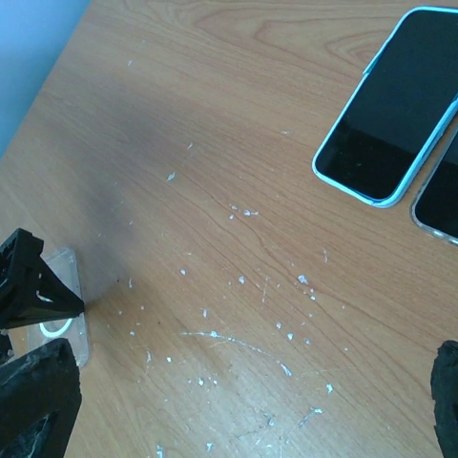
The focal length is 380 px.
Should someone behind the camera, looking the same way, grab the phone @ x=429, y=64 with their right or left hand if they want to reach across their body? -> Left.
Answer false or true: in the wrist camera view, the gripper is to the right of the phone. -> False.
